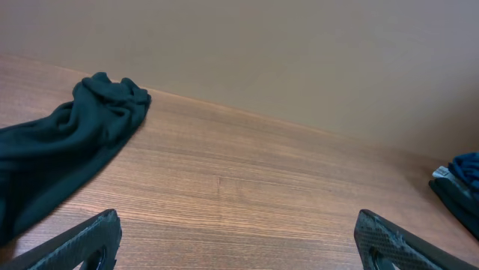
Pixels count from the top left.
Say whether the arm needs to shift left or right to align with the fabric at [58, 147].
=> left
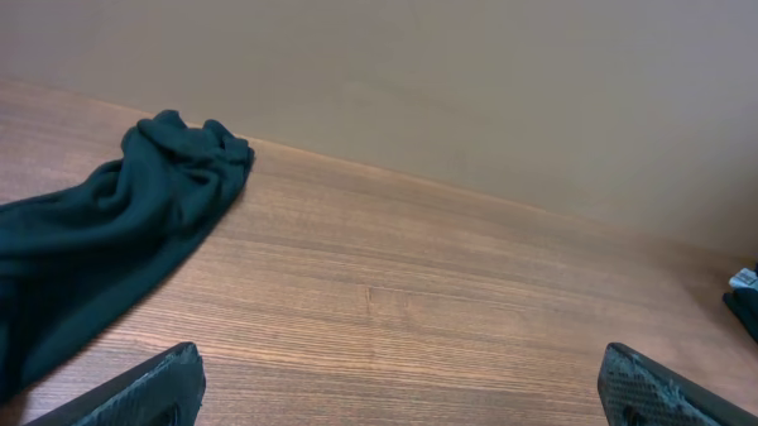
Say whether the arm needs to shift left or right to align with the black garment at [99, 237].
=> left
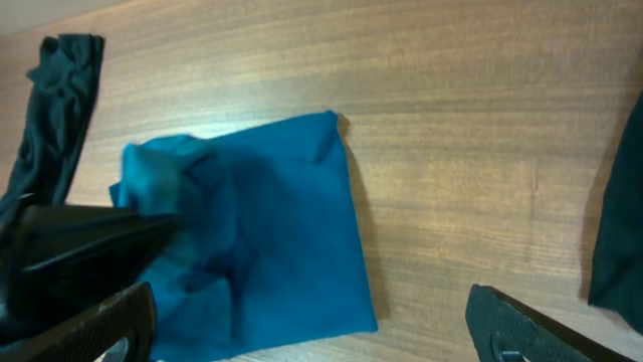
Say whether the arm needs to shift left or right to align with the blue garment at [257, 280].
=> left
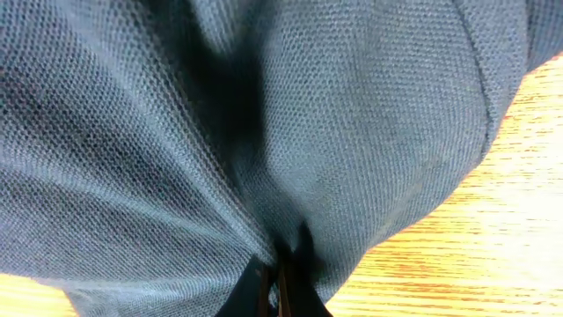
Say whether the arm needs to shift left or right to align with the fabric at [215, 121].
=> left
